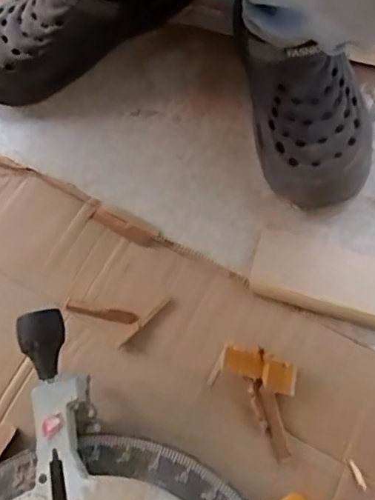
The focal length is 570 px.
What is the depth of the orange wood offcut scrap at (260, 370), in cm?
53.3
